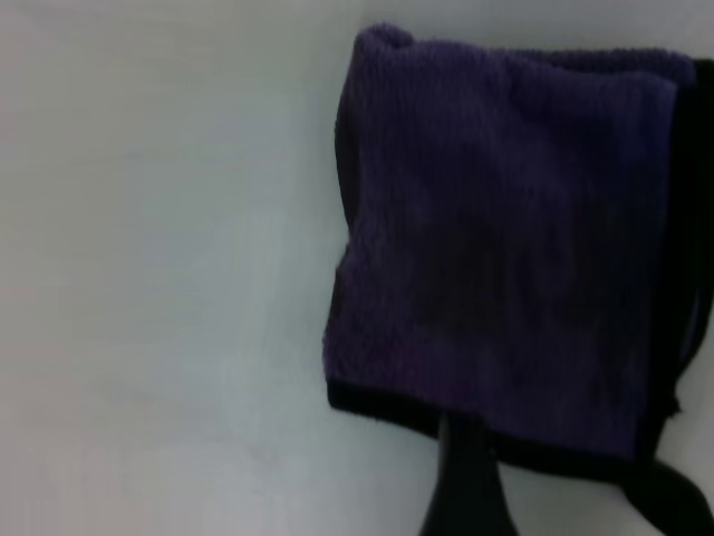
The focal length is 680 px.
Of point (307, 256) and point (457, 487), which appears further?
point (307, 256)

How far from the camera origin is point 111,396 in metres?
0.206

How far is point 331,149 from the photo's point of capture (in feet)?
0.668

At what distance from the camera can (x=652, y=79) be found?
191 millimetres

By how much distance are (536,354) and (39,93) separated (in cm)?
16.3

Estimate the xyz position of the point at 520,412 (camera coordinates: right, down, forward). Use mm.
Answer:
(50, 41, 201)

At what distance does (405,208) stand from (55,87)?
4.22 inches

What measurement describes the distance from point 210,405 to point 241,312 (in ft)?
0.100

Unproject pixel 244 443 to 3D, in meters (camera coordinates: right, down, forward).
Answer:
(-0.033, 0.052, 0.209)

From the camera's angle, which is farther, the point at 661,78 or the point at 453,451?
the point at 661,78

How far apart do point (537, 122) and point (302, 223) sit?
2.89 inches

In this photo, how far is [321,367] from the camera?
0.208 m

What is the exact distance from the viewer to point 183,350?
0.206 m

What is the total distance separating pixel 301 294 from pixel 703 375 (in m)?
0.128

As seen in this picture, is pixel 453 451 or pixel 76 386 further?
pixel 76 386

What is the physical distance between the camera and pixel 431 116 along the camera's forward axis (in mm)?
186

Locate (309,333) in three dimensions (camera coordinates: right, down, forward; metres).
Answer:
(-0.013, 0.018, 0.207)

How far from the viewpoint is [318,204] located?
0.670ft

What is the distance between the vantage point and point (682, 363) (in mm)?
201

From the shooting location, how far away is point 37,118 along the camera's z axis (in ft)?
0.652

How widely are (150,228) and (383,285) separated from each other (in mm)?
71
